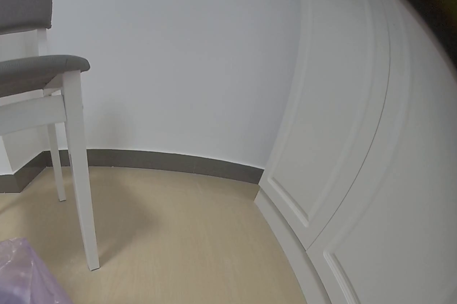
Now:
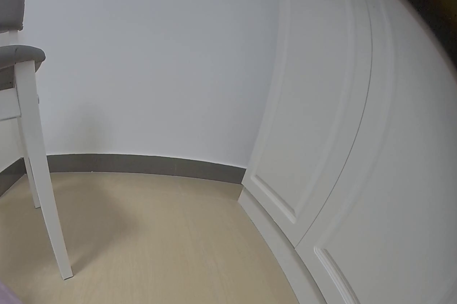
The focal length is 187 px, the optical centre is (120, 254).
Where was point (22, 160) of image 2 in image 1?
[47, 153]
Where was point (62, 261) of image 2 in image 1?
[91, 253]
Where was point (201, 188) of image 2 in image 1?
[219, 187]
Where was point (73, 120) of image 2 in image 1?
[96, 116]
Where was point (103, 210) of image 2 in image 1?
[126, 206]
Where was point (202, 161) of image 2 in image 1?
[221, 160]
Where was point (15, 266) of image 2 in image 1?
[43, 257]
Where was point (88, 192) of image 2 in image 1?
[110, 187]
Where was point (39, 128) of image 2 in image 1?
[82, 133]
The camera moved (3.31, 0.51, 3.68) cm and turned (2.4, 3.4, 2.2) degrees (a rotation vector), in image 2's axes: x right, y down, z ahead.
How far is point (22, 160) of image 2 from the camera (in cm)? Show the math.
Match in image 1: (47, 153)
Lens distortion: too large to triangulate
Depth by eye ≈ 84.8 cm
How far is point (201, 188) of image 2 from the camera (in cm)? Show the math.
Match in image 1: (219, 187)
Lens distortion: too large to triangulate
Depth by eye ≈ 80.3 cm
